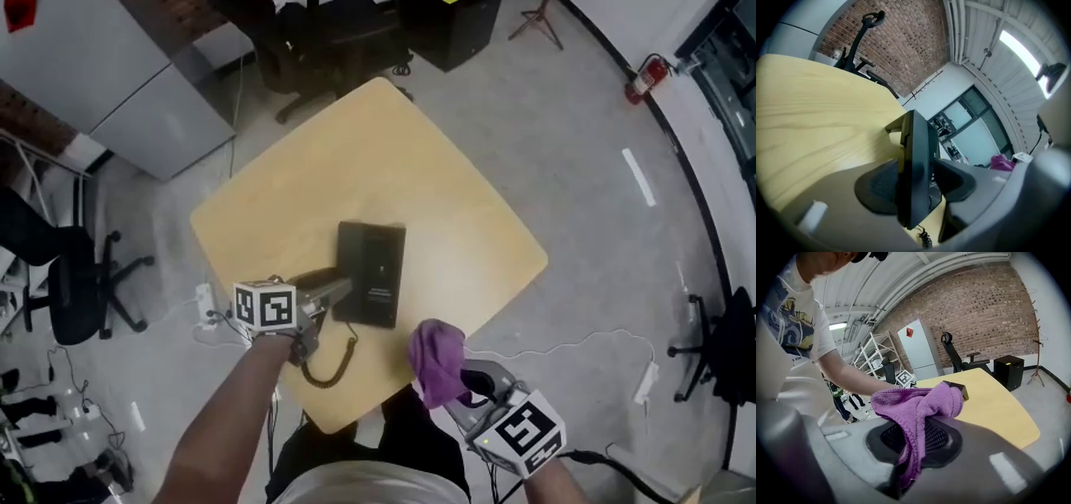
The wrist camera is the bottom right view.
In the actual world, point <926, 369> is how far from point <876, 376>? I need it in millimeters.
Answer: ~1813 mm
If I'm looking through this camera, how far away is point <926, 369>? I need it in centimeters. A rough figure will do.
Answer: ~126 cm
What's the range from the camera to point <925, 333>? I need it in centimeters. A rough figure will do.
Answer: ~104 cm
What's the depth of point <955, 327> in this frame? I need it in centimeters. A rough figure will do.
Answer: ~113 cm
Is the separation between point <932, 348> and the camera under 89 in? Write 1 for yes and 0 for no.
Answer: 1
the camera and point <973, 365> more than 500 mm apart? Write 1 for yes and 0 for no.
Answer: 1
